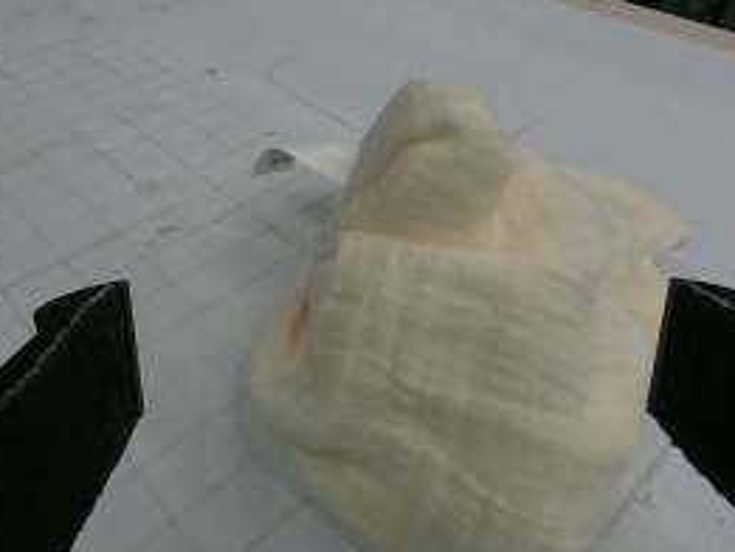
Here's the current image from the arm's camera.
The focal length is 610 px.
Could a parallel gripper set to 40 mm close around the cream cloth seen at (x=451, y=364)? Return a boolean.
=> false
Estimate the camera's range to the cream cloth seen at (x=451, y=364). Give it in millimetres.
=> Looks like 138 mm.
